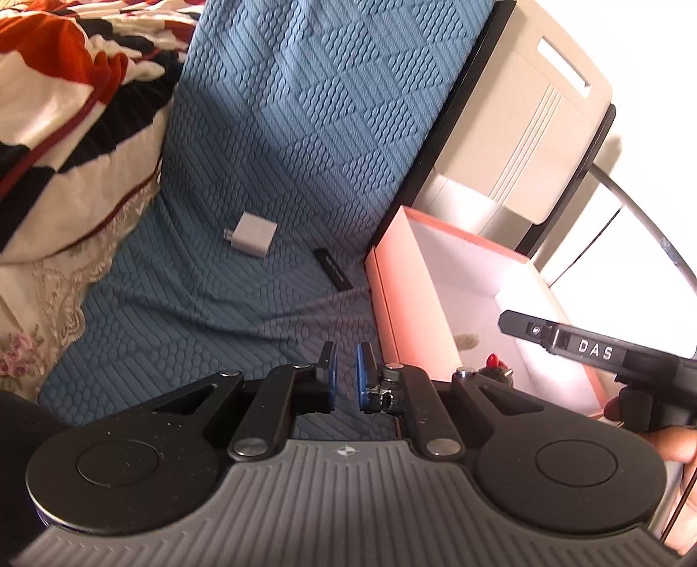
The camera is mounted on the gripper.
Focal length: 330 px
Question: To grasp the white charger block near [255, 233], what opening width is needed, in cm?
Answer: Around 5.5 cm.

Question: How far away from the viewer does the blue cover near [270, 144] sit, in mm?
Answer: Around 414 mm.

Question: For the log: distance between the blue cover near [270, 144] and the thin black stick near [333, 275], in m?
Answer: Around 0.209 m.

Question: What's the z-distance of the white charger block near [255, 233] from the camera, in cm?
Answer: Around 43.7 cm.

